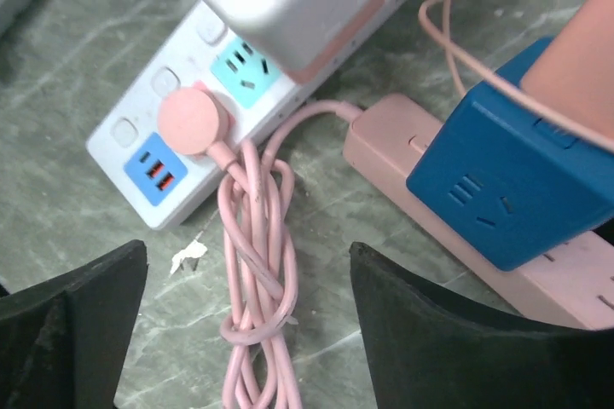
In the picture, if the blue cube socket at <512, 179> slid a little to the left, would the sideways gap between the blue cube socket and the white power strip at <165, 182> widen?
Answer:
no
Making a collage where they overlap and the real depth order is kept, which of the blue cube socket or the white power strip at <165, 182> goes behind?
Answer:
the white power strip
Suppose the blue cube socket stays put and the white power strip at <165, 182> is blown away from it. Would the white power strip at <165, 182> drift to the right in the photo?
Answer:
no
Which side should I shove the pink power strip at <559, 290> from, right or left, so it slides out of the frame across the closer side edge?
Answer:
left
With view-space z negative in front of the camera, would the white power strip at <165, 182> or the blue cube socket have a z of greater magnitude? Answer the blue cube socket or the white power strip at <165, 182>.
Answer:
the white power strip
